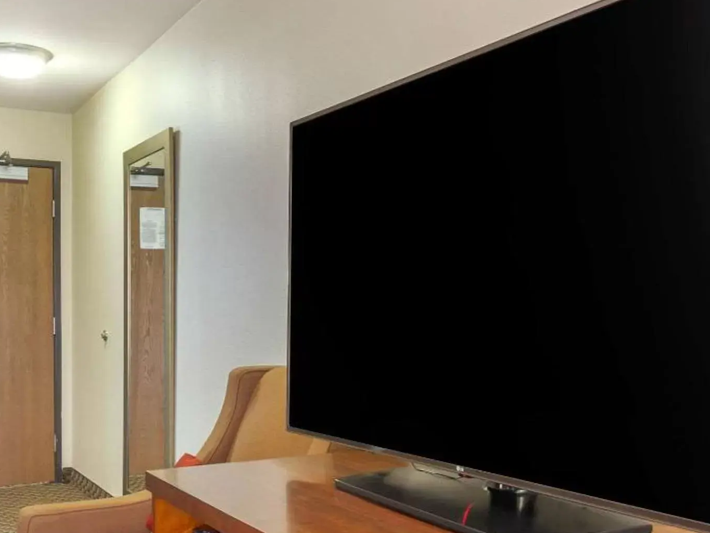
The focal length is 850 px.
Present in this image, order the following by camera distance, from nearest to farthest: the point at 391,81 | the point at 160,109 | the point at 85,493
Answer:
1. the point at 391,81
2. the point at 160,109
3. the point at 85,493

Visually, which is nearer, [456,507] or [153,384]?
[456,507]

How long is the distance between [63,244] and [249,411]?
11.5ft

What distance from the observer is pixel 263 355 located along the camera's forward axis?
287cm

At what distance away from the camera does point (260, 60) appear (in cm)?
304

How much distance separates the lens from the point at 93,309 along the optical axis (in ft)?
16.4

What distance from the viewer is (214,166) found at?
3346 mm

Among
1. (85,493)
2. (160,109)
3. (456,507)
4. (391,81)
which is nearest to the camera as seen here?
(456,507)

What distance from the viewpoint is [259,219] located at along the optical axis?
9.69 feet

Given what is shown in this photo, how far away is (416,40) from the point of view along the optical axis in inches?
88.1

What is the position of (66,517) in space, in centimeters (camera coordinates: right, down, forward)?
(-84, 72, 236)

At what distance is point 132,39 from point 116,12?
0.36 m

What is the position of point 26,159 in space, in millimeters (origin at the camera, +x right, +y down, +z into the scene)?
(-2120, -680, 5475)

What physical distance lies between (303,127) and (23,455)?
4241 millimetres

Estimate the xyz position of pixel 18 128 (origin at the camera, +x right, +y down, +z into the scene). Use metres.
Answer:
(-2.16, -0.87, 5.48)

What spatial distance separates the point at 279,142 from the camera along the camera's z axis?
2.84 meters

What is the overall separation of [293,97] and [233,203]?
0.55 metres

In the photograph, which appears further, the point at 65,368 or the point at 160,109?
the point at 65,368

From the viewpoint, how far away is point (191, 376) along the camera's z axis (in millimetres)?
3466

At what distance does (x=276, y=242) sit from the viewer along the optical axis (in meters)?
2.83

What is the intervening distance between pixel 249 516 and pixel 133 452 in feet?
10.3

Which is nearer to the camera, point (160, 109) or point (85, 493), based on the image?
point (160, 109)

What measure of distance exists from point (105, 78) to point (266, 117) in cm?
218
